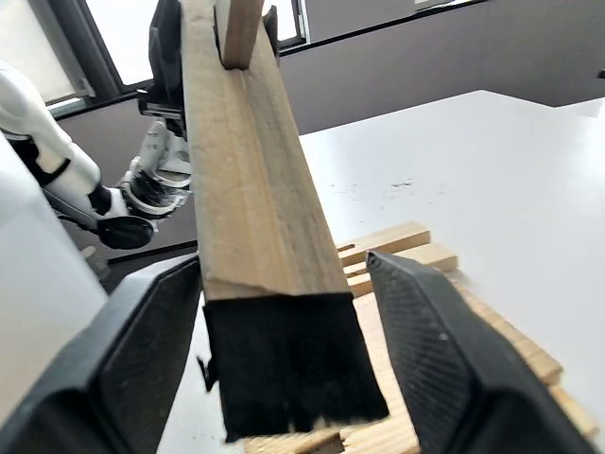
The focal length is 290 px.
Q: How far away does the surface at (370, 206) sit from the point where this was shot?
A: 46.6 centimetres, roughly.
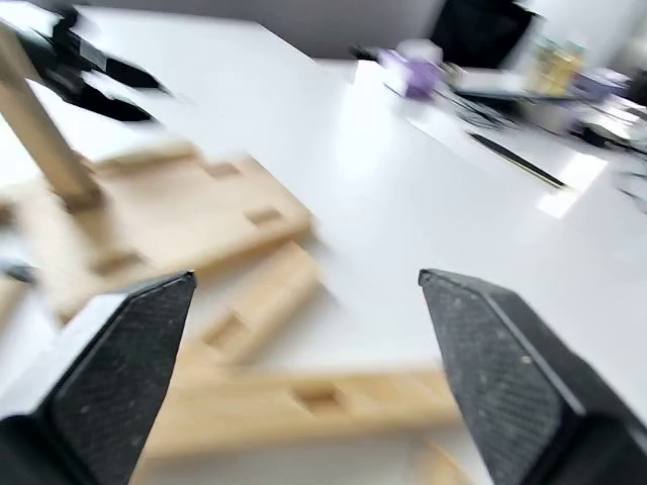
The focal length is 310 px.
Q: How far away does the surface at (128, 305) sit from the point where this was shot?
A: 6.7 centimetres, roughly.
